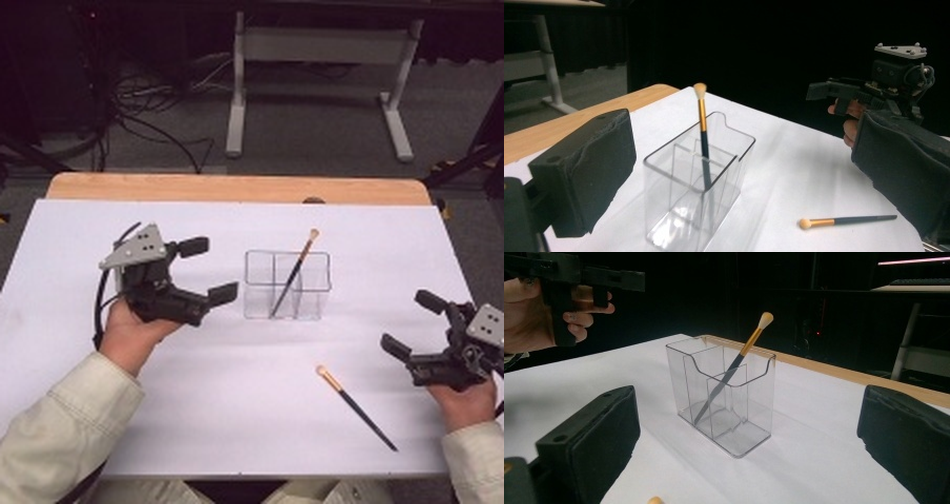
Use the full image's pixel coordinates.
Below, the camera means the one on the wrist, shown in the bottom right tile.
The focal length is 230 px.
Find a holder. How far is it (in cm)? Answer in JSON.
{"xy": [736, 429], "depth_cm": 22.7}
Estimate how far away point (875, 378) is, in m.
0.443
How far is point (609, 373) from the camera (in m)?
0.469
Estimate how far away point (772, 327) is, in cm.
172.7
